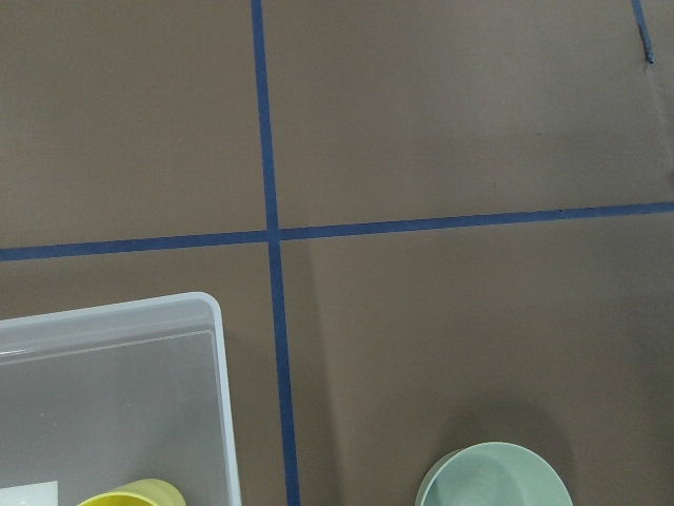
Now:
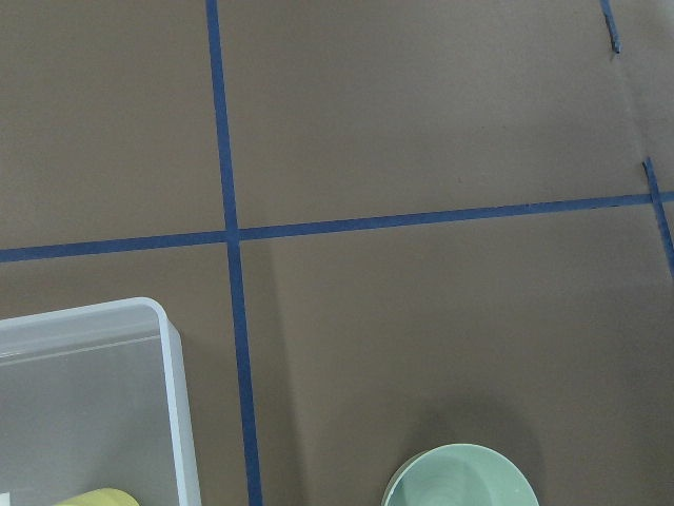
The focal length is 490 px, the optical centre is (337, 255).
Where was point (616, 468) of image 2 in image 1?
[646, 472]
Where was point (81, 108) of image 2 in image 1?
[129, 109]
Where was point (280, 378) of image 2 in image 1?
[318, 376]
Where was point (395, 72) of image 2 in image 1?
[432, 78]
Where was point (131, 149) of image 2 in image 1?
[176, 149]
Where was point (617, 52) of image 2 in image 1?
[651, 62]
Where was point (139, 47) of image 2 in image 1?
[185, 51]
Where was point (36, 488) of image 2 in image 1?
[83, 477]
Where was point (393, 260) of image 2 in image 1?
[429, 263]
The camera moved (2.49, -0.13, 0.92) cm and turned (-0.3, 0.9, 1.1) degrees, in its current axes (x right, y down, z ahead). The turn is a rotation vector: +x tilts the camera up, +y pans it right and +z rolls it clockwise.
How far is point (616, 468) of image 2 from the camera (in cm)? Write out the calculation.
Same point in image 1: (646, 472)
Lens distortion: small
With the camera's turn undone = (646, 472) rotated by (0.3, -0.9, -1.1) degrees = (639, 461)
Parallax in x = 639 − 616 = 23 px
Pixels from centre = 639 − 337 = 302 px
Depth = (focal length × move right − pixels from centre × move ahead) / parallax = (490 × 2.49 − 302 × 0.92) / 23 = (1220.1 − 277.84) / 23 = 942.26 / 23 = 41.0 cm
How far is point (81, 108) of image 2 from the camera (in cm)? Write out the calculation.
Same point in image 1: (129, 109)
Lens distortion: small
With the camera's turn undone = (129, 109) rotated by (0.3, -0.9, -1.1) degrees = (117, 109)
Parallax in x = 117 − 81 = 36 px
Pixels from centre = 117 − 337 = -220 px
Depth = (focal length × move right − pixels from centre × move ahead) / parallax = (490 × 2.49 − (-220) × 0.92) / 36 = (1220.1 − (-202.4)) / 36 = 1422.5 / 36 = 39.5 cm
